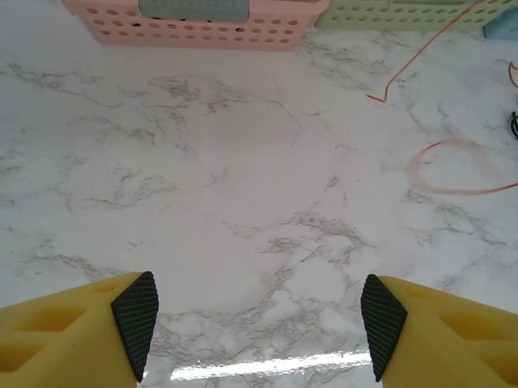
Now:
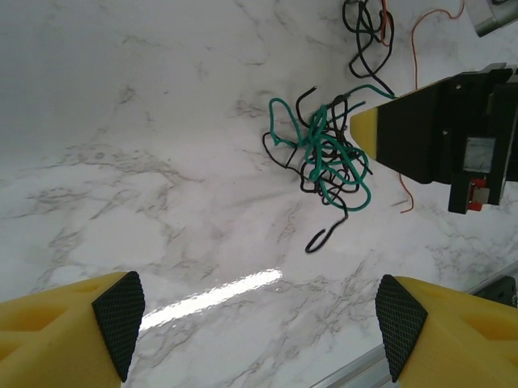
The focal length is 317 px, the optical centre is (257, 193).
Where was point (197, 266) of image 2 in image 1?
hidden
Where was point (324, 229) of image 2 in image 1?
hidden
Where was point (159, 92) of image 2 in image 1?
[353, 181]
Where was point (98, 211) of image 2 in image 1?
[305, 257]
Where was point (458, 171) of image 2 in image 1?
moved
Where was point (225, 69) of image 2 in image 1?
[401, 166]
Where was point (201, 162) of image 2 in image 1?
[377, 232]
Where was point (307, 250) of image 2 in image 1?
hidden
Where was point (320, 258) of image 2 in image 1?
hidden
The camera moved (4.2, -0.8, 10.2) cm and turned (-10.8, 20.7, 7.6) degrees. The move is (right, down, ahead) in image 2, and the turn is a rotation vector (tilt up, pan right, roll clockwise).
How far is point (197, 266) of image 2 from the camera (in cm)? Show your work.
In image 1: hidden, so can't triangulate
Estimated depth ≈ 23.8 cm
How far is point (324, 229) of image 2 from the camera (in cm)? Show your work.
In image 1: hidden, so can't triangulate
Estimated depth ≈ 29.7 cm
